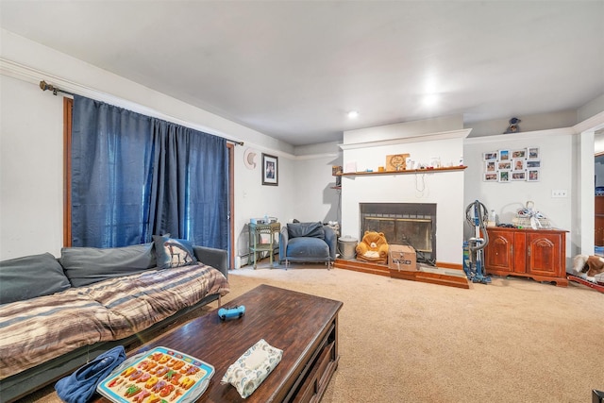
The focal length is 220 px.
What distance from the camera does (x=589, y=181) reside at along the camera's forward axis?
123 inches

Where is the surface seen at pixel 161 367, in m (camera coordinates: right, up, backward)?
(-0.61, -0.72, -0.96)

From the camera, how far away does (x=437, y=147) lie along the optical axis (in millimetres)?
3619

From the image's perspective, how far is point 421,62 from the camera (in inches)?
83.4

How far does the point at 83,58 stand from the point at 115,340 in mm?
2491

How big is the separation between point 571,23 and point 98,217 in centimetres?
431

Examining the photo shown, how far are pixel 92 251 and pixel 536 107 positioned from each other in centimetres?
573

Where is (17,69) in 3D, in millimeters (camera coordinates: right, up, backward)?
(-2279, 1058, -1760)

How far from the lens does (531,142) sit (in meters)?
3.47

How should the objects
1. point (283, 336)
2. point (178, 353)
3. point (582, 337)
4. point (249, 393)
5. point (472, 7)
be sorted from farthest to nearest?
point (582, 337) → point (472, 7) → point (283, 336) → point (178, 353) → point (249, 393)

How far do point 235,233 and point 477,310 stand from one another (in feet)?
11.3

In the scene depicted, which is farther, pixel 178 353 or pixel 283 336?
pixel 283 336

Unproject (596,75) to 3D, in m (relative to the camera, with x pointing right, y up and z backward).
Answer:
(3.16, 1.36, -2.36)

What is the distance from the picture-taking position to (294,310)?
1.55 meters

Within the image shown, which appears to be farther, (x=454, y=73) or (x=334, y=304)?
(x=454, y=73)

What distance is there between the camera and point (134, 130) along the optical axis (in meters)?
2.44

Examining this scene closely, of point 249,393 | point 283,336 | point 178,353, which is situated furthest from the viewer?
point 283,336

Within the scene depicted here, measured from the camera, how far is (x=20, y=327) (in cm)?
123

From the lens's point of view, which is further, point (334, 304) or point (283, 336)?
point (334, 304)

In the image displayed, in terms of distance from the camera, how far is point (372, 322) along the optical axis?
2131 millimetres

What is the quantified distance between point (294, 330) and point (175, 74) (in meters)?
2.67

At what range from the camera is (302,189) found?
17.7 ft

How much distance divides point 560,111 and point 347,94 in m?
3.38
